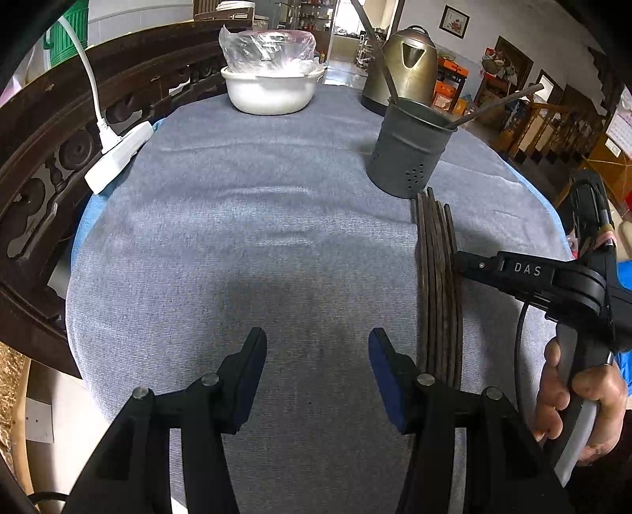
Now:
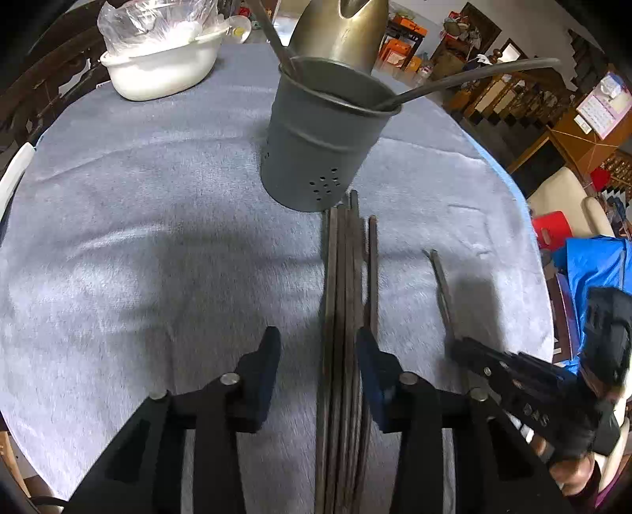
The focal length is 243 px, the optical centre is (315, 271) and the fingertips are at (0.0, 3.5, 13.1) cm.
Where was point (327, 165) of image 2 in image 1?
[417, 161]
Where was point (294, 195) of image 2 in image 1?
[393, 183]
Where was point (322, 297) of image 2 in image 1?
[417, 242]
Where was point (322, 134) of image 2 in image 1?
[414, 140]
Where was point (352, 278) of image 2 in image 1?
[435, 234]
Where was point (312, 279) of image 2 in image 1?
[410, 231]
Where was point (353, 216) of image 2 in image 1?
[431, 201]
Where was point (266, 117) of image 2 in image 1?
[362, 140]
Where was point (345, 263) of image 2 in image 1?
[430, 224]
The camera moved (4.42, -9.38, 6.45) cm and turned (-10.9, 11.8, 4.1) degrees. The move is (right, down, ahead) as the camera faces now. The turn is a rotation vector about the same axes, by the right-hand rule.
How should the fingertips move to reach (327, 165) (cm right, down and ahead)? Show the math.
In image 1: (417, 161)
Lens distortion: too large to triangulate
Estimated depth ≈ 14.4 cm
Right of the camera ≈ 0.8 cm
Down from the camera ≈ -6.8 cm
From the fingertips = (right, down, depth) - fingertips = (0.8, -6.8, 14.4) - (0.0, 3.5, 13.1) = (0.8, -10.3, 1.3) cm
Between the fingers? no
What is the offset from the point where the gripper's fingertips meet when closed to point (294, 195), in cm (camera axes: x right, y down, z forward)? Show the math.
In image 1: (393, 183)
Lens distortion: too large to triangulate
Estimated depth ≈ 17.5 cm
Right of the camera ≈ -1.6 cm
Down from the camera ≈ -5.7 cm
From the fingertips = (right, down, depth) - fingertips = (-1.6, -5.7, 17.5) - (0.0, 3.5, 13.1) = (-1.6, -9.2, 4.4) cm
Between the fingers? no
